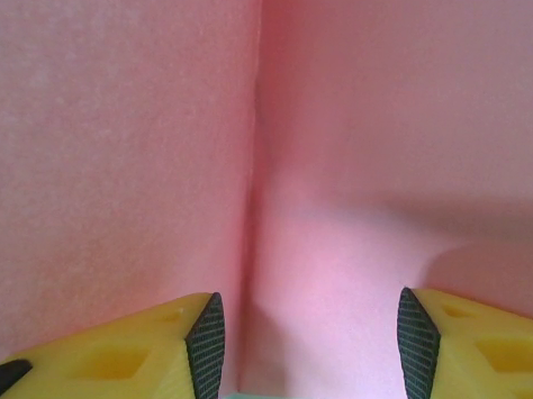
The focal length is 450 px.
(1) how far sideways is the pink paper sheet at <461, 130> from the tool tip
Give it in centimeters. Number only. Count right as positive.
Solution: 3
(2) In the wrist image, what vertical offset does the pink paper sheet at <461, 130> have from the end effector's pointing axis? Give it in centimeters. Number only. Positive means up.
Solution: 4
